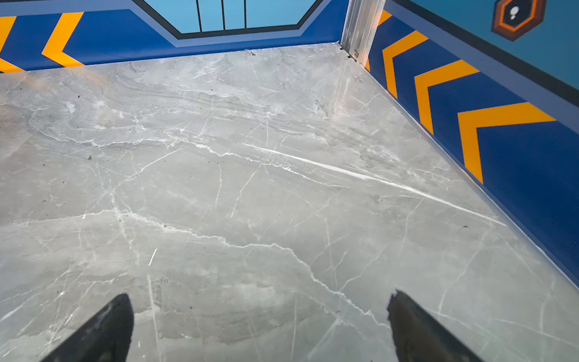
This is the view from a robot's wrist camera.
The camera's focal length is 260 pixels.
(1) How much distance separates the camera from the spot at pixel x=22, y=51?
Solution: 12.5 in
(2) Find how much deeper the spot at pixel x=449, y=80 is than the spot at pixel x=424, y=293 in this image.
Solution: 5.6 in
(3) How much more depth does the spot at pixel x=520, y=59 have than the spot at pixel x=34, y=245?
Solution: 3.4 in
(4) Distance between the spot at pixel x=497, y=132 and the spot at pixel x=449, y=80 please
Solution: 3.2 in
(5) How long would a straight line from the spot at pixel x=235, y=231 to the spot at pixel x=520, y=59 be?
Solution: 12.0 in
(6) What's the extra depth of the spot at pixel x=497, y=132 beyond the spot at pixel x=235, y=231?
Solution: 3.8 in
(7) Give the 3D distance separating the spot at pixel x=34, y=245 and the spot at pixel x=22, y=51.
Solution: 13.0 in
